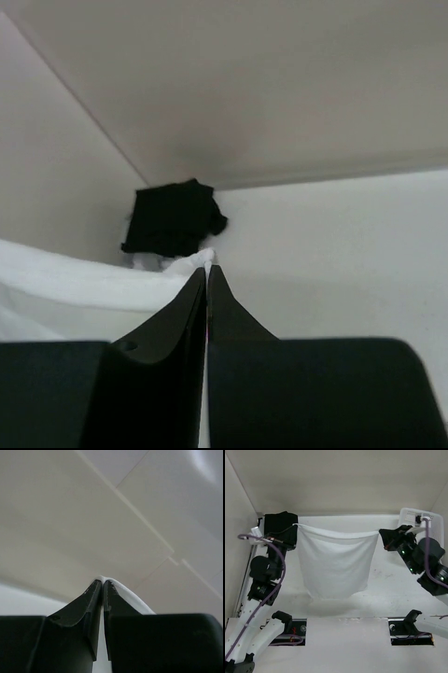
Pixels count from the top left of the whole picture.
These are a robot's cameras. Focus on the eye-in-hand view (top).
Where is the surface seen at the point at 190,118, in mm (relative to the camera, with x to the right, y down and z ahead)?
(-77, -236, 827)

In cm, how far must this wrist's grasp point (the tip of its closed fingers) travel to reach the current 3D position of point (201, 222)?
66.6

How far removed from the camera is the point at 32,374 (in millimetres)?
32

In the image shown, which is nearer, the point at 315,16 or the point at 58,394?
the point at 58,394

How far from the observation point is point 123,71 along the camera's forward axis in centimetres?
78.0

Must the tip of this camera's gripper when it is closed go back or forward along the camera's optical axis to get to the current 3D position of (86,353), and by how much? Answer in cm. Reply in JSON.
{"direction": "back", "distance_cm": 11.6}

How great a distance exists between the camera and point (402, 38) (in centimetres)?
53.2

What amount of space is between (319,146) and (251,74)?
20.4cm

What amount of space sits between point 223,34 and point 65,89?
464 millimetres

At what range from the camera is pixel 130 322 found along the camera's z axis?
0.201 m

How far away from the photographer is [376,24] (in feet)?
1.734

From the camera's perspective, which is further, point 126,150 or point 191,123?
point 126,150

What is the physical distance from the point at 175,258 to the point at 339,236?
35.1 centimetres

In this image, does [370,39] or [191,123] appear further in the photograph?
[191,123]

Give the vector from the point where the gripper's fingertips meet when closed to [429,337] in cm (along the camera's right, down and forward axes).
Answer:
(28.5, 13.4, 34.7)

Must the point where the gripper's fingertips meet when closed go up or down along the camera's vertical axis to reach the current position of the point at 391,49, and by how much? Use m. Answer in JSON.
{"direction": "up", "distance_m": 0.283}

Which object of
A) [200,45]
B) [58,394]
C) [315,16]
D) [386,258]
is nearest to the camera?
[58,394]

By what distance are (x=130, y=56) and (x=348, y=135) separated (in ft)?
1.518

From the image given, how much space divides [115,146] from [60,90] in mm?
195

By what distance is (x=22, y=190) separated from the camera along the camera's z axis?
79.6 cm

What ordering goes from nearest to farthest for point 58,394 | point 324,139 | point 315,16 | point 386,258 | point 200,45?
point 58,394
point 315,16
point 386,258
point 200,45
point 324,139

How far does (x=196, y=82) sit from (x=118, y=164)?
0.399 m

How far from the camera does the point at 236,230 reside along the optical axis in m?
0.809

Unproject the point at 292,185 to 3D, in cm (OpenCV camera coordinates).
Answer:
(15.2, -8.6, 81.8)

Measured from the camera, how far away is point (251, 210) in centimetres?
82.8

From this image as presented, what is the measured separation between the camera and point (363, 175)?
2.424 ft

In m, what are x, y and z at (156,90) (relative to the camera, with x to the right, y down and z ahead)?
(-0.146, -0.287, 0.791)
